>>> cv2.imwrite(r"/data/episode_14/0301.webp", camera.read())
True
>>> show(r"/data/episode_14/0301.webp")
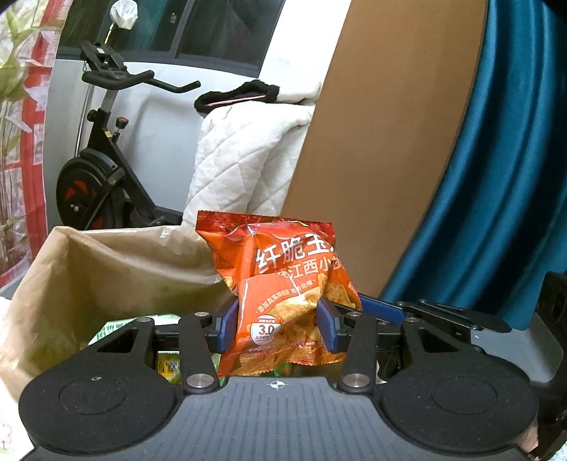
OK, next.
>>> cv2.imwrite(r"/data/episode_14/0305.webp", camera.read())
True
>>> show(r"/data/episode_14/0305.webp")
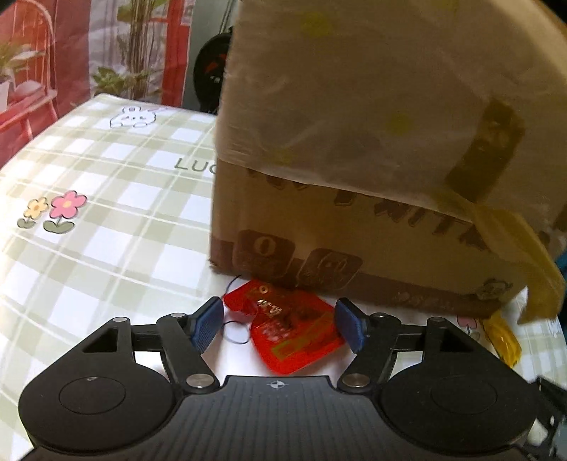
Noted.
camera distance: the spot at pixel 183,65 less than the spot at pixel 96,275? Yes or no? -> No.
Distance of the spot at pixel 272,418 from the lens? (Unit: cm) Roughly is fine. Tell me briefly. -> Roughly 5cm from the viewpoint.
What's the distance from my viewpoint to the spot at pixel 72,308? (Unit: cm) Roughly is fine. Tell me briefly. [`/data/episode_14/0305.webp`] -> 13cm.
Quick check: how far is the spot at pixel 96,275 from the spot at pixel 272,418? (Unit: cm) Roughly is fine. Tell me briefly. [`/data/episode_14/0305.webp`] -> About 17cm.
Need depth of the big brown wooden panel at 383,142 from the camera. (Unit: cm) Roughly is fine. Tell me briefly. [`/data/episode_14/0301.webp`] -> About 48cm.
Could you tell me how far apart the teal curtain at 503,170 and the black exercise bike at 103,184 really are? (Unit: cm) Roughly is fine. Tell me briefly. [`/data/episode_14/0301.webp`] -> About 127cm apart.
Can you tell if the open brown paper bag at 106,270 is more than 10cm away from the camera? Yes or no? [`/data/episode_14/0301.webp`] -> Yes.
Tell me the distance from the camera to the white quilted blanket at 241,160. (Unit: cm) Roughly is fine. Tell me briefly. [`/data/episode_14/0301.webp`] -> About 65cm.
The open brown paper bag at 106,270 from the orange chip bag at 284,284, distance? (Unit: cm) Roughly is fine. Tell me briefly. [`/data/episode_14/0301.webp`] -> approx 20cm
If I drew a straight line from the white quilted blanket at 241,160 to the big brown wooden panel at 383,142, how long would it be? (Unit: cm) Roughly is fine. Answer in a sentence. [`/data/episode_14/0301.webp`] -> I get 35cm.
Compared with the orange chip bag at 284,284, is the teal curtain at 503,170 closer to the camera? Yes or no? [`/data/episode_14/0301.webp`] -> No.
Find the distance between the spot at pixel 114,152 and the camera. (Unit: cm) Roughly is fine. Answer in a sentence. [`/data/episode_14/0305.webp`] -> That's 26cm.
